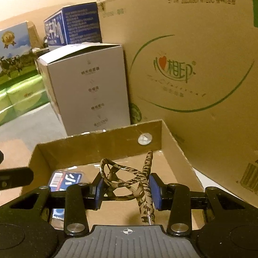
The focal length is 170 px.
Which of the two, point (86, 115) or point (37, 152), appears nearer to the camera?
point (37, 152)

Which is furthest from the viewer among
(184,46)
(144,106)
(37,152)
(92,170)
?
(144,106)

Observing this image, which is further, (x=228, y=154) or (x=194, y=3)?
(x=228, y=154)

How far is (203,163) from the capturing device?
247mm

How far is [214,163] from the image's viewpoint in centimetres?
22.9

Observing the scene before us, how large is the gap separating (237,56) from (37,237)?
202 mm

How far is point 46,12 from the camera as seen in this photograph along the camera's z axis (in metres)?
1.310

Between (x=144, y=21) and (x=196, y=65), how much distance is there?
10.1 cm

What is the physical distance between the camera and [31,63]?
19.94 inches

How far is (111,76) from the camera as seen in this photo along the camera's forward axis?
29.5cm

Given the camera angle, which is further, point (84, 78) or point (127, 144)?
point (127, 144)

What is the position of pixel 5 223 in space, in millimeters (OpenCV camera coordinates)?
(-47, 35, 48)

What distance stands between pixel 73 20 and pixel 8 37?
0.947ft

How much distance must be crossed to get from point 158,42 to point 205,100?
0.099m

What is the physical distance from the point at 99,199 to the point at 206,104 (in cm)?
17.2

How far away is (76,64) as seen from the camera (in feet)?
0.827

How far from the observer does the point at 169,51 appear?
21.1 cm

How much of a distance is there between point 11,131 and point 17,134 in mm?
35

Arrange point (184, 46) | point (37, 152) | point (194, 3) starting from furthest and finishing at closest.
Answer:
point (37, 152) > point (184, 46) > point (194, 3)

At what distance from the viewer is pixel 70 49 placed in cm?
27.2

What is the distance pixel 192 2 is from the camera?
0.149 metres

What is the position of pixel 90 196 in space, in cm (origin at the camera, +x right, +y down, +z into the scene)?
(-2.2, 3.8, 9.2)

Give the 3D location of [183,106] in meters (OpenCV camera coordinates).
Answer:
(0.075, -0.031, 0.236)
